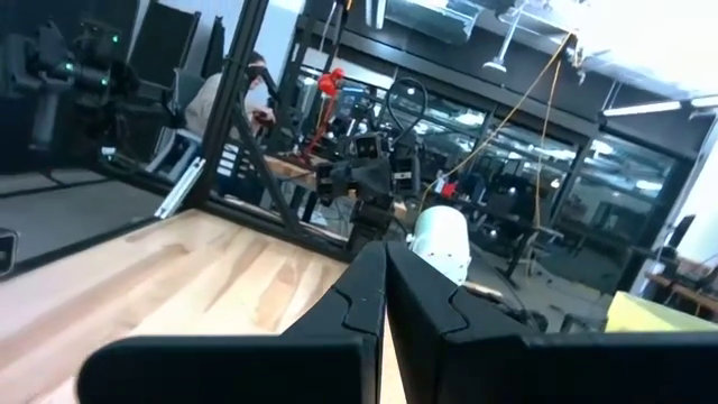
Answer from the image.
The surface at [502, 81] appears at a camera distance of 165 inches.
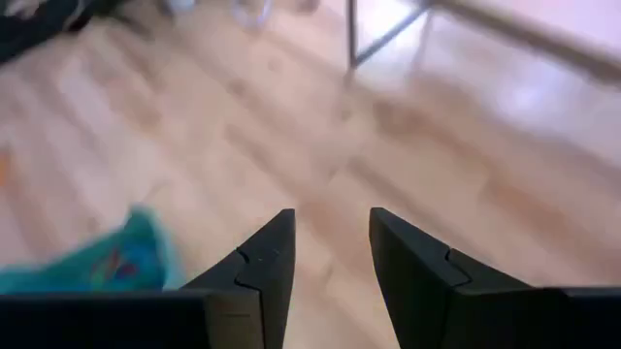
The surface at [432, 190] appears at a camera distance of 14 inches.
